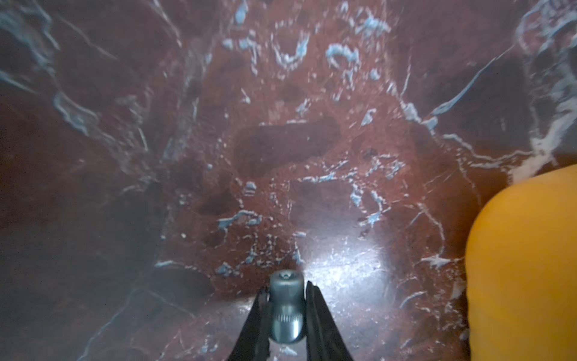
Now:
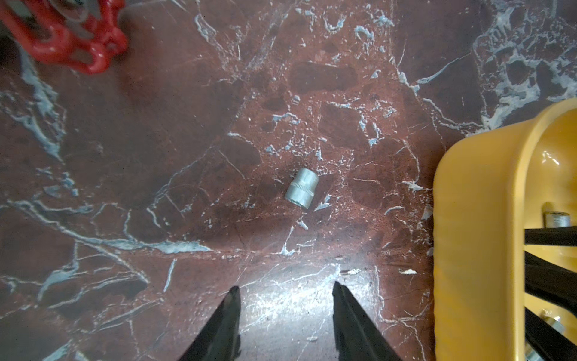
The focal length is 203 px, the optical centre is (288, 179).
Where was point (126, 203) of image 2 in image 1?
out of view
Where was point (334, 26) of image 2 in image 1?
[293, 56]
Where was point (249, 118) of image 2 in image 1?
[182, 235]
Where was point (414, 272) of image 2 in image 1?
out of view
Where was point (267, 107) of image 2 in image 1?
[207, 211]
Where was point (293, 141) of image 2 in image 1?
[257, 248]
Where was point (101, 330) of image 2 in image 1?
out of view
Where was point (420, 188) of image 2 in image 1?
[447, 261]
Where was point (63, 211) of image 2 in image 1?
out of view
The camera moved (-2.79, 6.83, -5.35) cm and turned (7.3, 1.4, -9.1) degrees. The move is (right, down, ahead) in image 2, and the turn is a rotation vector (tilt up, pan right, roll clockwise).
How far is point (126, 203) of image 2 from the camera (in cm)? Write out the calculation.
In image 1: out of view, so can't triangulate
Depth ≈ 13.1 cm
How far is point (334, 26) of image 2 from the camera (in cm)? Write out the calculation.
In image 1: (293, 56)
Lens distortion: small, but non-square pixels can throw off triangulation
Depth ≈ 15.4 cm
